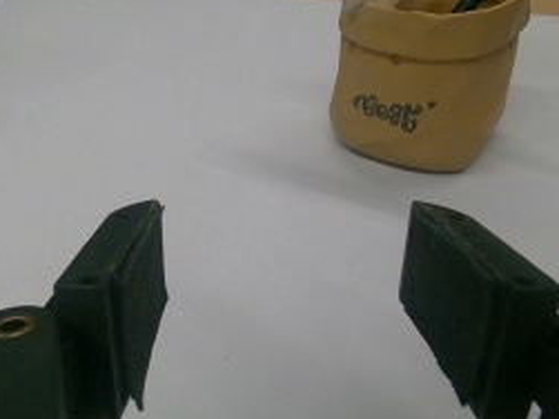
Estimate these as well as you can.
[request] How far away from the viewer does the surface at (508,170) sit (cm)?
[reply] Around 23.5 centimeters
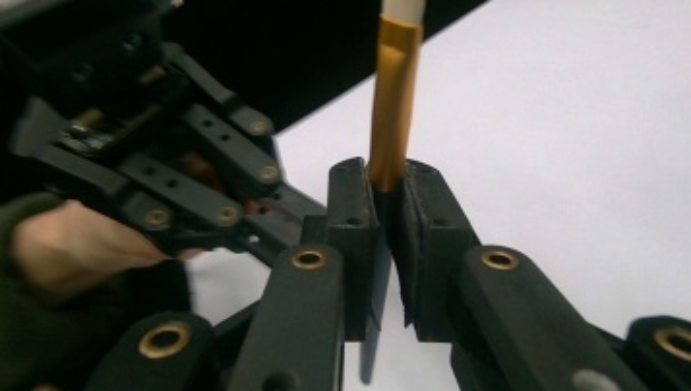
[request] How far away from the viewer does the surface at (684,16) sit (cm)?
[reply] Around 32.4 centimeters
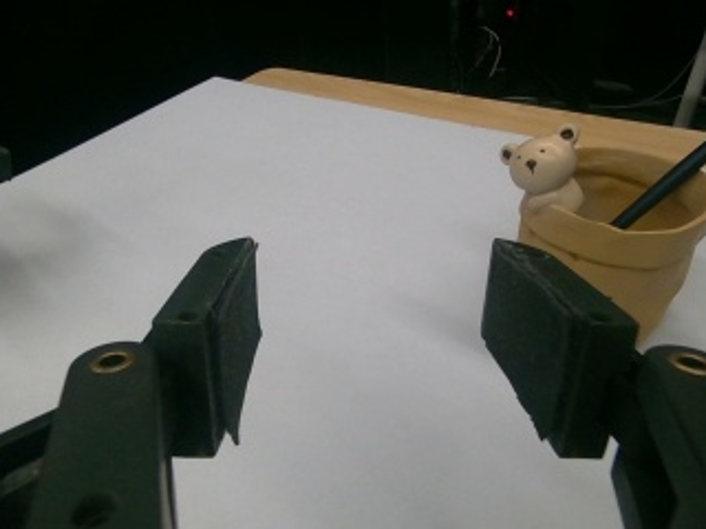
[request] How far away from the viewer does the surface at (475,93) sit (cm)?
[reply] Around 182.8 centimeters
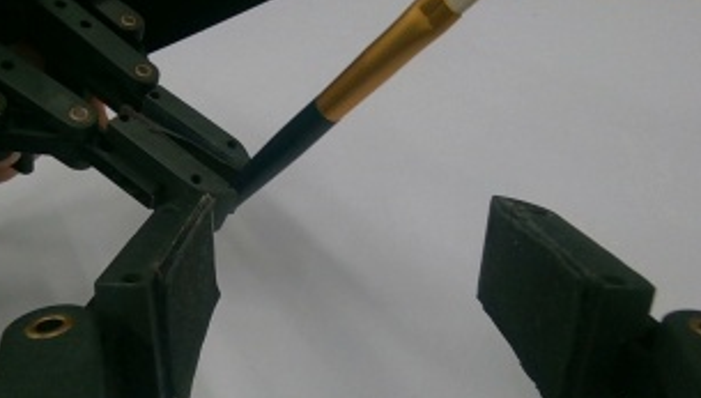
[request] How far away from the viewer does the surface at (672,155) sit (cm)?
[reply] Around 25.8 centimeters
